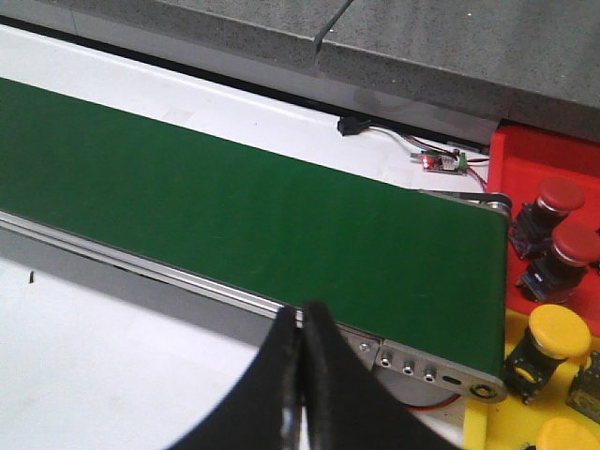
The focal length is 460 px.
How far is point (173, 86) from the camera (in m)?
0.61
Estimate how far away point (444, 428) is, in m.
0.33
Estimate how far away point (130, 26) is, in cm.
61.9
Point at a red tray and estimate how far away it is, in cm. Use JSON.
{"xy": [528, 155], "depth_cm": 52.8}
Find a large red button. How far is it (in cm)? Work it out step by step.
Pixel: (561, 194)
Endpoints: (540, 194), (583, 194)
Span in the image = 583 - 540 = 43 px
Physical span ~ 3.5 cm
Depth = focal length * physical span / span in the image = 460 * 3.5 / 43 = 37.4 cm
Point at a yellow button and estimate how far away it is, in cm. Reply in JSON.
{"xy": [559, 330], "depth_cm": 30.3}
